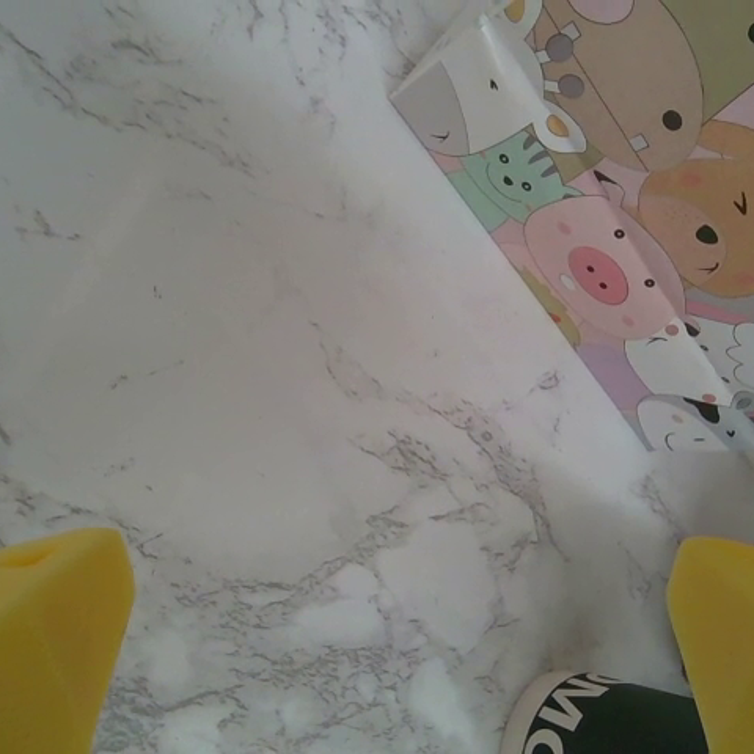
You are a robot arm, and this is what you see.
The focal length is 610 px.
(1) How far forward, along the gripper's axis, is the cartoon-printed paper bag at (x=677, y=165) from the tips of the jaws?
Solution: ~12.4 centimetres
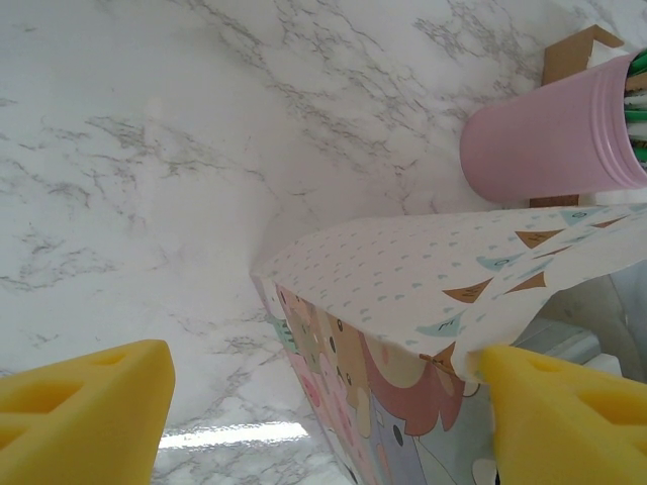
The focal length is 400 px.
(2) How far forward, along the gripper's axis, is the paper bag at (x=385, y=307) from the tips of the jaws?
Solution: ~4.6 centimetres
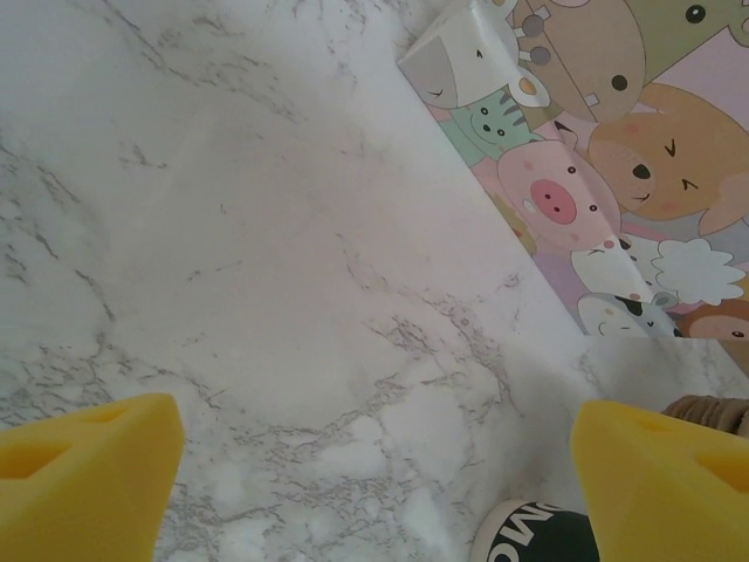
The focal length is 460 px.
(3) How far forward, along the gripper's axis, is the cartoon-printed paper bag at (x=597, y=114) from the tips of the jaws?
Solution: ~12.5 centimetres
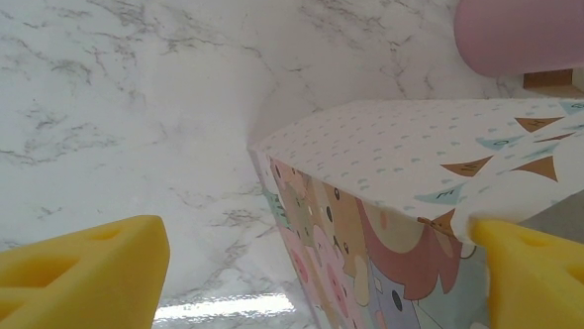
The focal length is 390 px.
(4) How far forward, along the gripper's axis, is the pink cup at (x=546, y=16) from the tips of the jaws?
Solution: ~25.8 centimetres
